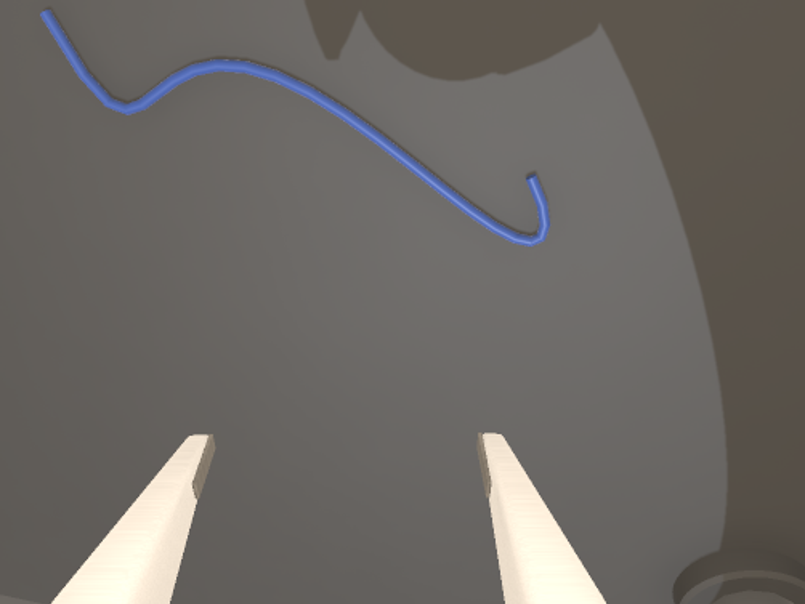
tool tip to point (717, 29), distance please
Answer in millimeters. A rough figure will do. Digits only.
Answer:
241
